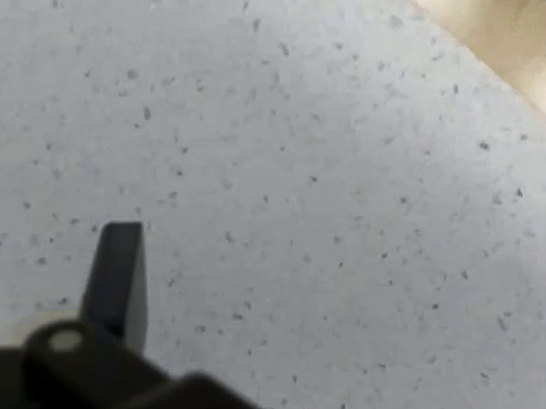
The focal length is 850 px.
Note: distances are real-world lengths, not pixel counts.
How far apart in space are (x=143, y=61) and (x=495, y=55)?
0.663 feet

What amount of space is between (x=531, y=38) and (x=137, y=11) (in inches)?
8.41

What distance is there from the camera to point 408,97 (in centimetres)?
24.1

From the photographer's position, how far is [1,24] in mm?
243

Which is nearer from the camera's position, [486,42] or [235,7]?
[235,7]

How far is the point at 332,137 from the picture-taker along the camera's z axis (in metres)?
0.244

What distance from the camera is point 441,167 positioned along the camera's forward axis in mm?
244

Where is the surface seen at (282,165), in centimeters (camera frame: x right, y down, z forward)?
(0.2, -1.1, 24.6)

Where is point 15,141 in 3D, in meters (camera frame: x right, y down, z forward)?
(-0.077, -0.019, 0.248)

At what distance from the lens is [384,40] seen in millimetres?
239

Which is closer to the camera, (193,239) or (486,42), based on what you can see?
(193,239)

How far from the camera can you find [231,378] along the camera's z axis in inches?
10.05

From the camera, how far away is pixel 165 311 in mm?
253

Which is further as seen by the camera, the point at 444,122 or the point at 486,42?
the point at 486,42

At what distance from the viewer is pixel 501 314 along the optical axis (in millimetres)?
249

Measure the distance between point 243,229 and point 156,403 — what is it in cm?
15.7

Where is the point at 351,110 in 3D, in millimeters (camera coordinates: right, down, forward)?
(22, -27, 243)

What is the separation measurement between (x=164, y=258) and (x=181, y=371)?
0.112 feet

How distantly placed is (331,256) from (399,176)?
3.0 cm

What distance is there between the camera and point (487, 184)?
244 millimetres

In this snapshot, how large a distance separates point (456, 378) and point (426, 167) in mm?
62
